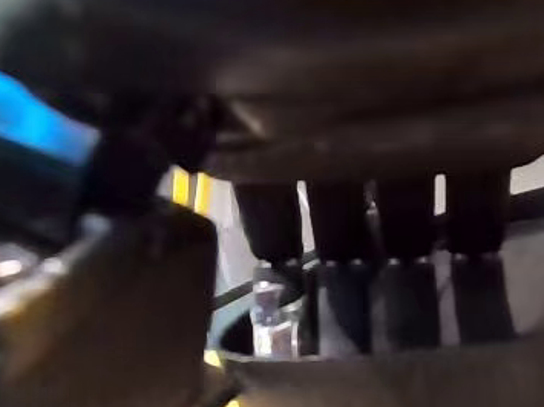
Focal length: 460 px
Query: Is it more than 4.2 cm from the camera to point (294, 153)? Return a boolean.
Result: true
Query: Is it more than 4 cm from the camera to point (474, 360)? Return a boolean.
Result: true
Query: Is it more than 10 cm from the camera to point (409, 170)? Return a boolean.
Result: false
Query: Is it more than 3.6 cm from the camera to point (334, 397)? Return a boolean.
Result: true
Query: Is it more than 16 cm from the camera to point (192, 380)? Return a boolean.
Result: false
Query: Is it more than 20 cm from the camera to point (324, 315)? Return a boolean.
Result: false
